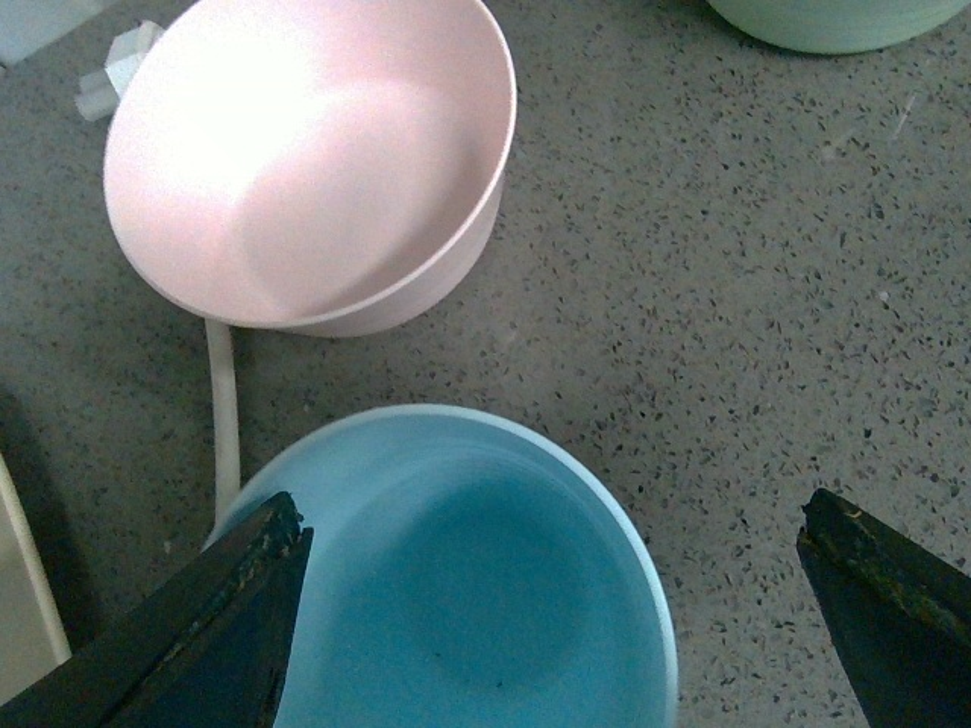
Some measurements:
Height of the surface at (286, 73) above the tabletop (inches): 1
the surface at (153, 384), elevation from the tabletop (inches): 0
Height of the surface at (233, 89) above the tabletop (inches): 1
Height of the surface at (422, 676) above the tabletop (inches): 0
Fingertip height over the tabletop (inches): 3
